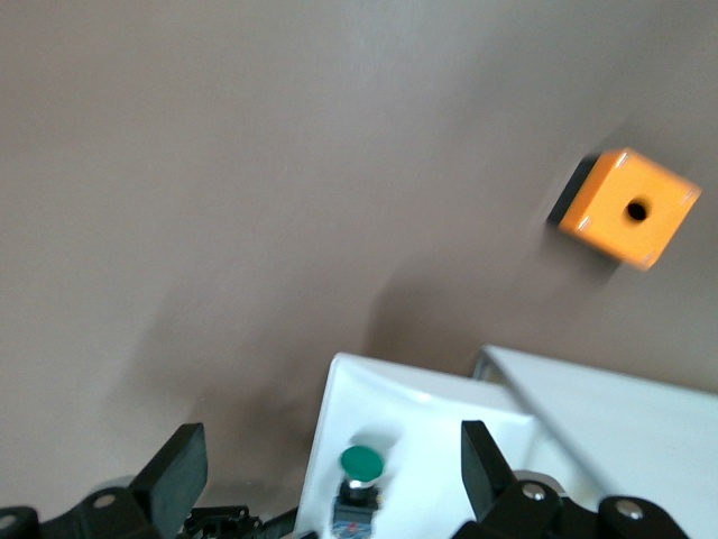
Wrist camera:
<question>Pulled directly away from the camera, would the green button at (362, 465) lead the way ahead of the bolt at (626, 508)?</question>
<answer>Yes.</answer>
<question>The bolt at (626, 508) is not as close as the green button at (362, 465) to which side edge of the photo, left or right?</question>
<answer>Left.</answer>
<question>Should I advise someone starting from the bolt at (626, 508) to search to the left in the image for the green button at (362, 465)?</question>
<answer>Yes.</answer>
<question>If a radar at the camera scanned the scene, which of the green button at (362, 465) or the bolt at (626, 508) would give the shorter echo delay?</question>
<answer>The bolt.</answer>
